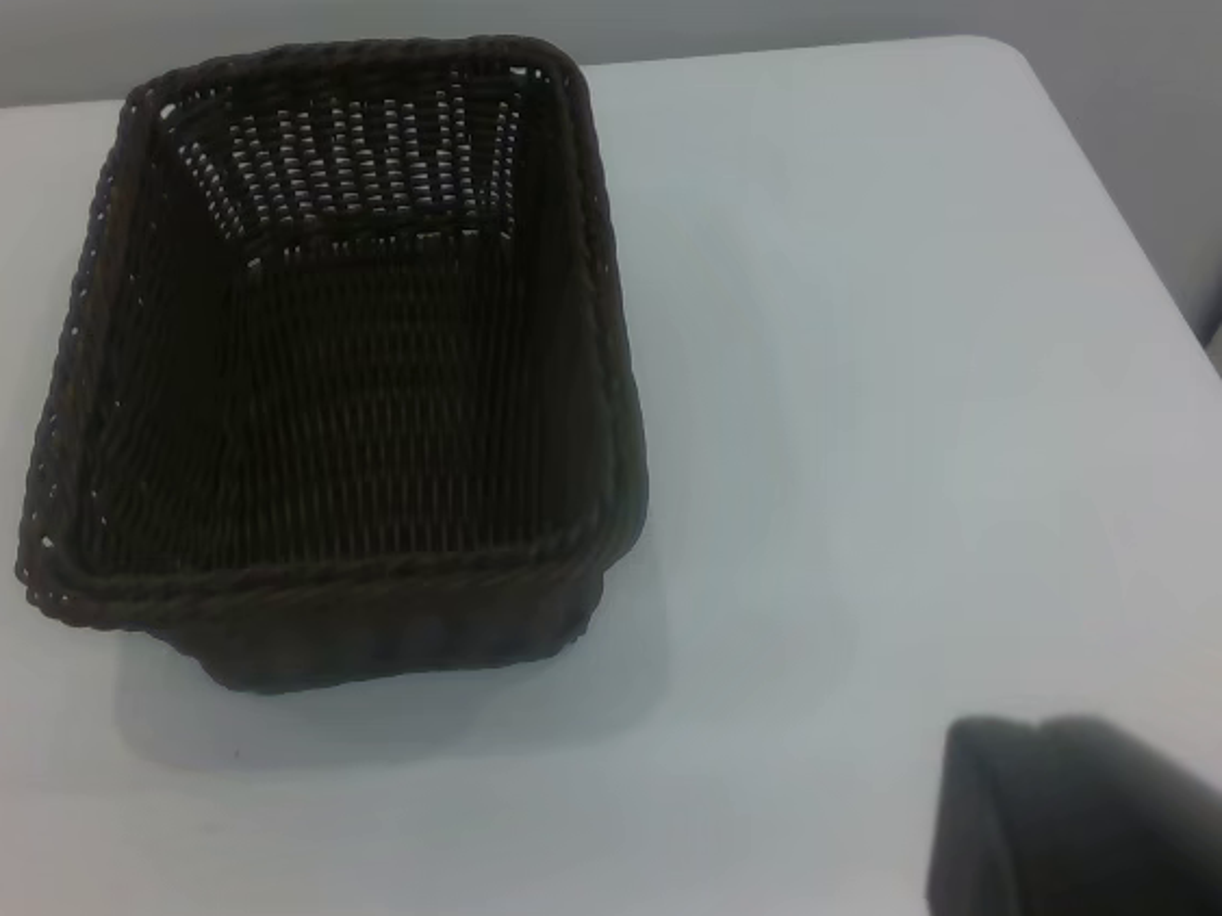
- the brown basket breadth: 20 centimeters.
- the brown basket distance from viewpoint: 54 centimeters.
